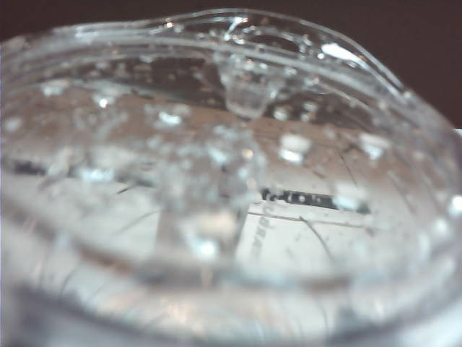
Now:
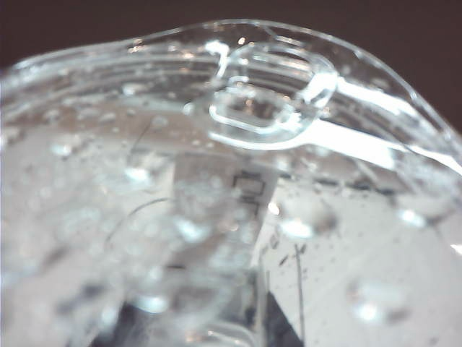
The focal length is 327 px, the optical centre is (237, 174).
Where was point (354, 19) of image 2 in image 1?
out of view
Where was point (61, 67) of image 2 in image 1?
out of view
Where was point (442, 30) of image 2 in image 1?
out of view
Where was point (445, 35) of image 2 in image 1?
out of view
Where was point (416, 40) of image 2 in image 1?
out of view
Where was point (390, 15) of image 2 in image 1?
out of view
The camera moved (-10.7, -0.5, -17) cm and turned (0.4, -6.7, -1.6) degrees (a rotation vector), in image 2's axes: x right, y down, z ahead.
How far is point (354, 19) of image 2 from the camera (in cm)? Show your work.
In image 1: out of view, so can't triangulate
Estimated depth ≈ 40.9 cm
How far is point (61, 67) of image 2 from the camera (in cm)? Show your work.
In image 1: out of view, so can't triangulate
Estimated depth ≈ 45.6 cm
